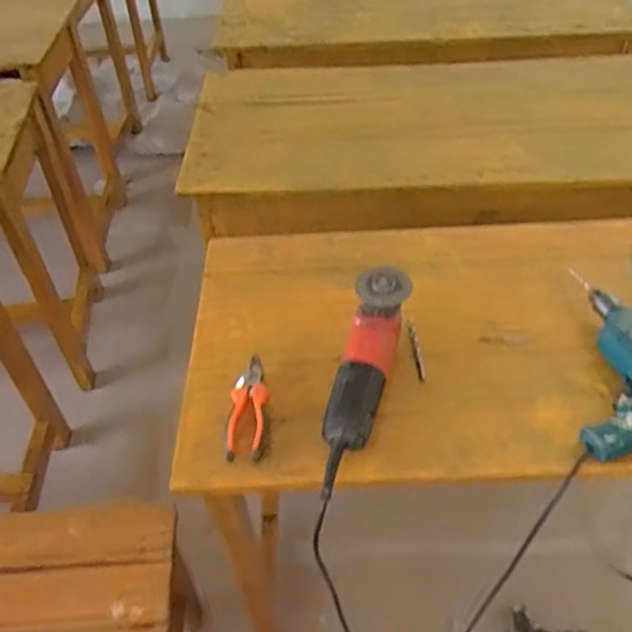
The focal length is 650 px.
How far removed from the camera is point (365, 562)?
59.46 inches

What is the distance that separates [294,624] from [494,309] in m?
0.801

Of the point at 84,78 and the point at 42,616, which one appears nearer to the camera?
the point at 42,616

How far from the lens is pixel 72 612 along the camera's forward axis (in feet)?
3.167

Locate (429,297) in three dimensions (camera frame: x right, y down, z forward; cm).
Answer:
(17.1, -2.8, 98.1)

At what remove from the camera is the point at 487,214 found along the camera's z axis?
118.4 cm

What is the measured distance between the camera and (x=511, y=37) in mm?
1570

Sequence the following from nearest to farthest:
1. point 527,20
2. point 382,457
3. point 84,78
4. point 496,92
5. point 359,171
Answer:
1. point 382,457
2. point 359,171
3. point 496,92
4. point 527,20
5. point 84,78

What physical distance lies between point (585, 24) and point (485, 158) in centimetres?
60.4

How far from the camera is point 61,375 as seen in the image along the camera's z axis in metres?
1.727

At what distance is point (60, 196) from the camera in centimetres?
174.8

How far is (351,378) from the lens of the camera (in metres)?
0.818

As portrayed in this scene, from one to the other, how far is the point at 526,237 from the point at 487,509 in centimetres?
75.2

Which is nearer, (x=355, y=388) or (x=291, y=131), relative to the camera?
(x=355, y=388)

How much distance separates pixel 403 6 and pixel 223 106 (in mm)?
676

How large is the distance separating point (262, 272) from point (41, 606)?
60.2 cm

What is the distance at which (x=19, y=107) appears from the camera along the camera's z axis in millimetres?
1506

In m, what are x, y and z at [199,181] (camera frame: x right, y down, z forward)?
(-0.222, -0.257, 1.244)

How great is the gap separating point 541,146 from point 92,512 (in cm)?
104.4

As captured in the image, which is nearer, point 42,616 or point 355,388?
point 355,388

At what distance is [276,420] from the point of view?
83.7cm

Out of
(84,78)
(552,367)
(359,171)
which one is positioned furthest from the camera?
(84,78)

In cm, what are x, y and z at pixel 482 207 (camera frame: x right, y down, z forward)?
(30.5, -19.9, 119.2)
